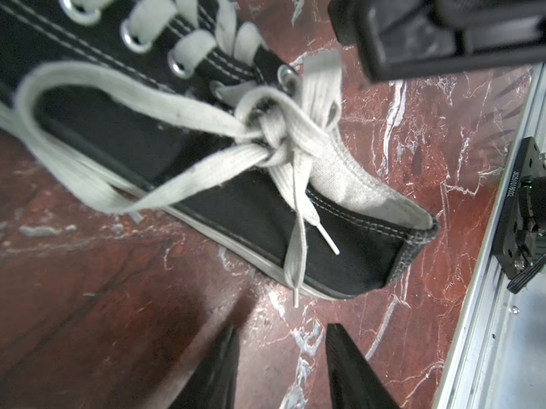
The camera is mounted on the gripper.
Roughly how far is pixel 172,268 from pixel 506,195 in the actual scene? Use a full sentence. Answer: The real-world distance between pixel 172,268 and pixel 506,195 is approximately 0.386 m.
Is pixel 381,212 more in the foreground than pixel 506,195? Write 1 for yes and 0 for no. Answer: 1
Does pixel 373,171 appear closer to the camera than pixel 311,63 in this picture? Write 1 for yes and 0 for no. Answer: 0
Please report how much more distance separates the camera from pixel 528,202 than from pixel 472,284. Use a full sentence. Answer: The depth of pixel 528,202 exceeds that of pixel 472,284 by 0.038 m.
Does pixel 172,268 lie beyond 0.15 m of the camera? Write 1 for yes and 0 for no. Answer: 0
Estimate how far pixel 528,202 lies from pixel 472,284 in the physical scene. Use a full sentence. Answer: A string stretched from pixel 472,284 to pixel 528,202 would measure 0.138 m.
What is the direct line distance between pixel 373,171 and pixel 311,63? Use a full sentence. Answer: The actual distance between pixel 373,171 and pixel 311,63 is close to 0.127 m.
